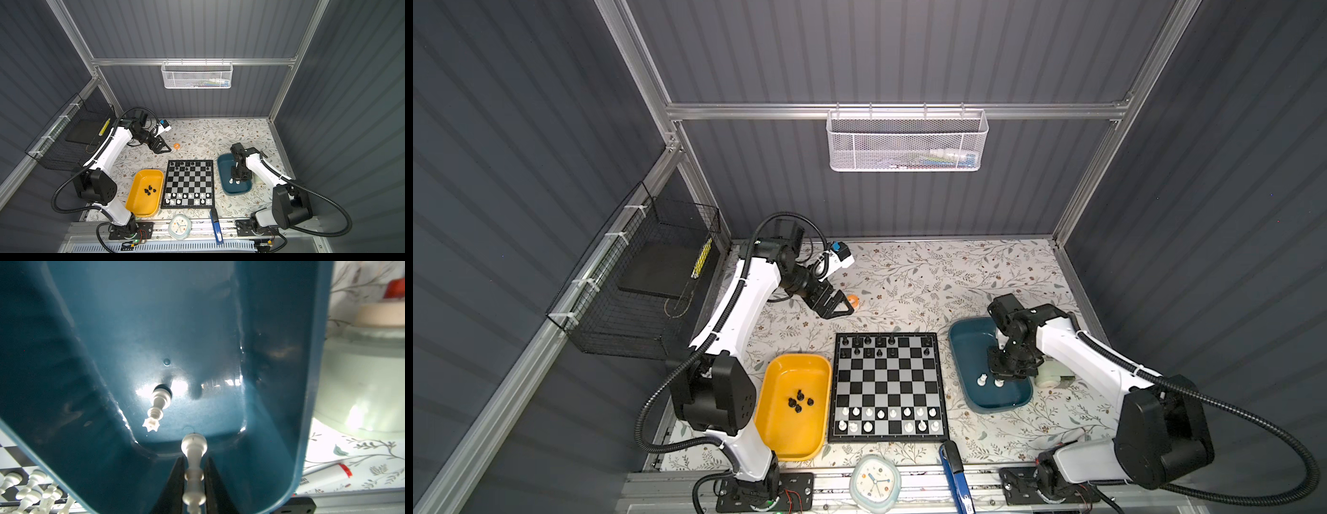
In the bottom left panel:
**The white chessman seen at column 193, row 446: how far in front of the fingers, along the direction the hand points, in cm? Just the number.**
1.2

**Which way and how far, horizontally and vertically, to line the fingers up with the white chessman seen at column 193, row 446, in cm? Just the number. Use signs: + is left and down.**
[0.0, -0.4]

